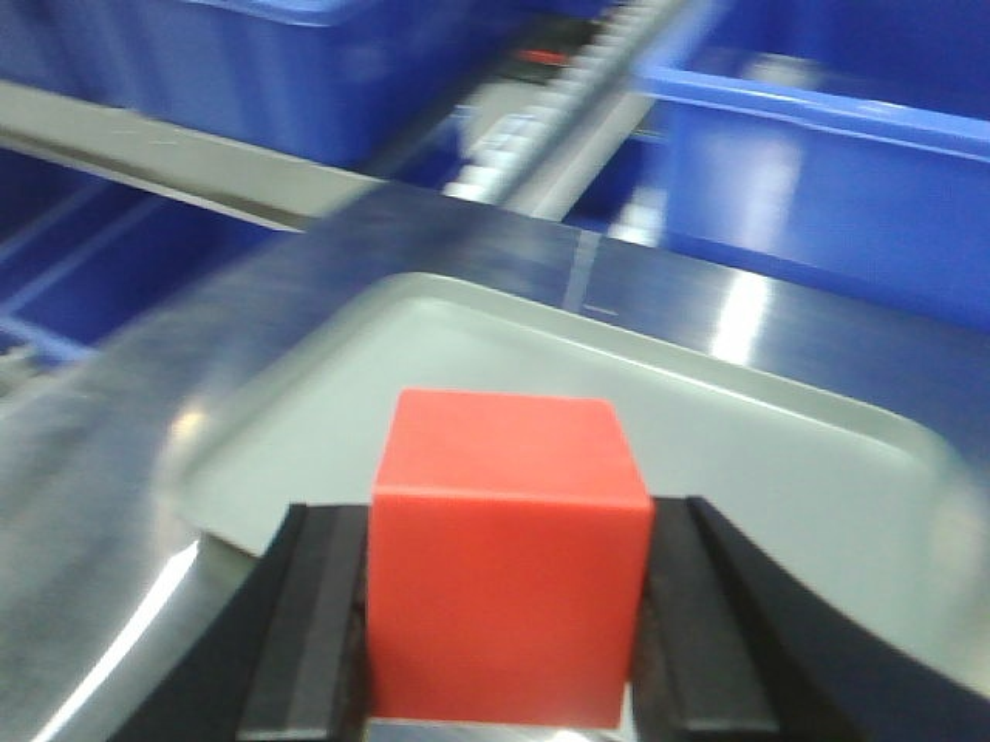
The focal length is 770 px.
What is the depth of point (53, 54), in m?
0.798
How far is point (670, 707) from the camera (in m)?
0.078
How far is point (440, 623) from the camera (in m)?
0.096
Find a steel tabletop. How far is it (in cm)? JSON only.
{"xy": [93, 449], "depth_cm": 41.0}
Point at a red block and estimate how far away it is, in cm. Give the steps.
Position in the image: (509, 547)
Edge pixels: (367, 552), (645, 565)
Span in pixels = √((645 − 367)² + (565 − 552)²) = 278 px
Real span ≈ 3.4 cm
Depth = focal length × real span / span in pixels = 770 × 3.4 / 278 = 9.4 cm
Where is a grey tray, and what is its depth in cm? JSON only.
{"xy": [774, 449], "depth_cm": 41.5}
